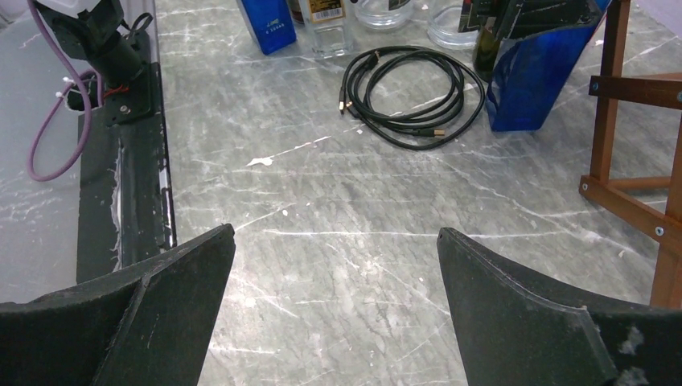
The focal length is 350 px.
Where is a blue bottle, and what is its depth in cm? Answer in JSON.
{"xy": [538, 59], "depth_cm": 34.8}
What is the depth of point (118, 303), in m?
0.076
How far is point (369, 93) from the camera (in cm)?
47.6
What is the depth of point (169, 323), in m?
0.097
